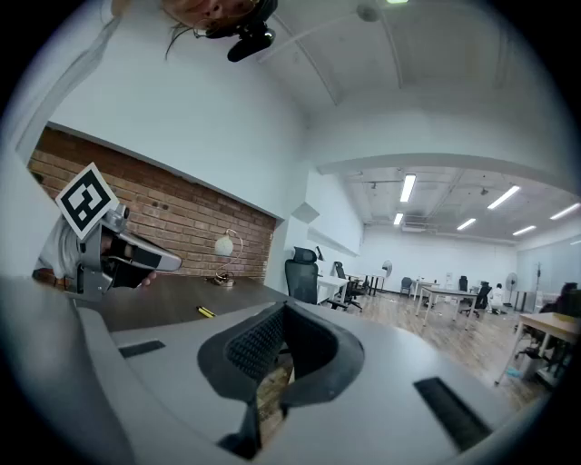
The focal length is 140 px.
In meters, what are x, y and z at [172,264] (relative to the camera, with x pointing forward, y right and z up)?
(0.192, -0.198, -0.051)

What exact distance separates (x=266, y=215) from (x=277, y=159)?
59.8 cm

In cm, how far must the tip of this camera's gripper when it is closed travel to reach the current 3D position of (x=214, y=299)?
72.8

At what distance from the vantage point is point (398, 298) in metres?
3.957

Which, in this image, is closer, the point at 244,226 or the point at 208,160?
the point at 208,160

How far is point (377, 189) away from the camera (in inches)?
124.32

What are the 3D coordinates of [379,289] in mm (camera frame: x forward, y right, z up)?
(4888, 3760, -2247)

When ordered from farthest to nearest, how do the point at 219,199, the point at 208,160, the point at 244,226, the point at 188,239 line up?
the point at 244,226
the point at 219,199
the point at 188,239
the point at 208,160

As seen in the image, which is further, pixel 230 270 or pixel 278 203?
pixel 278 203

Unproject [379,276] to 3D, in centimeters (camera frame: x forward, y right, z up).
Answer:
(459.0, 351.0, -158.9)

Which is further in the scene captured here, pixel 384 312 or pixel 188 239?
pixel 384 312

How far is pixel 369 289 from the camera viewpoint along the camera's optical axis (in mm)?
4444

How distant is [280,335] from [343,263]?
4.294m

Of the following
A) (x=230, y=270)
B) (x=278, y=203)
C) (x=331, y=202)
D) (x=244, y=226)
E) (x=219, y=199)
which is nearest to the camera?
(x=219, y=199)

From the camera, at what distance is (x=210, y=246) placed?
98.7 cm

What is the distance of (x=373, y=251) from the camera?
5336 millimetres

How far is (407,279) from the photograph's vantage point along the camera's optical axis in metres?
4.386

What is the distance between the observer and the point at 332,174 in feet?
8.214

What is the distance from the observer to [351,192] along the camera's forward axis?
11.838 ft

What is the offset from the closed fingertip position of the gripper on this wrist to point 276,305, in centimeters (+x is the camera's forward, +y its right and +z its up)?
(-0.6, -0.2, -0.2)

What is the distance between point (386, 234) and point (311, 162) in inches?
215.04

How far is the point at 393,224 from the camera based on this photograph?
5.077 meters

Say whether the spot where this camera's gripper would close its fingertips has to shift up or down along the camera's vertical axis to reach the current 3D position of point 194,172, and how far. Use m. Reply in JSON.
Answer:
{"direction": "up", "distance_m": 0.449}

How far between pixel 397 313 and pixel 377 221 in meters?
3.612

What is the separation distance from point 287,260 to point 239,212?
0.636 m

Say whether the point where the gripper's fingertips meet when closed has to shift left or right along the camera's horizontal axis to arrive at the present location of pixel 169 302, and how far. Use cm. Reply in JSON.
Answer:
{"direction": "left", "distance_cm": 51.4}

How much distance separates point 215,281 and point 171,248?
384 millimetres
